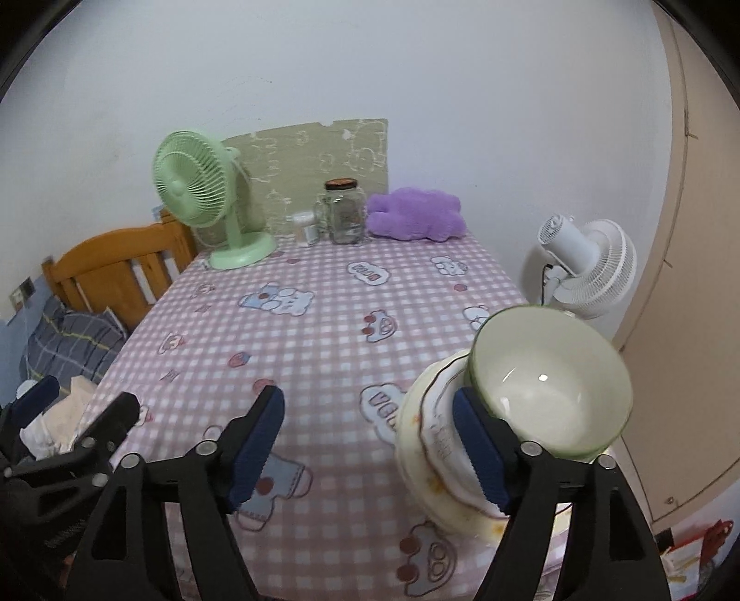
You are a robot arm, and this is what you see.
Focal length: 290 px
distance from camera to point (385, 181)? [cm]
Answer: Roughly 63.4 cm
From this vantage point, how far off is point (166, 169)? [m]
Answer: Roughly 0.384 m
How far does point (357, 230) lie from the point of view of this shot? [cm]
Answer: Roughly 60.6 cm
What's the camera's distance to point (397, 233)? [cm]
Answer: Roughly 60.6 cm
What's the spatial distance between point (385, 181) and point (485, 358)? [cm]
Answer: Roughly 58.1 cm
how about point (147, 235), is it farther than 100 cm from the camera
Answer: No
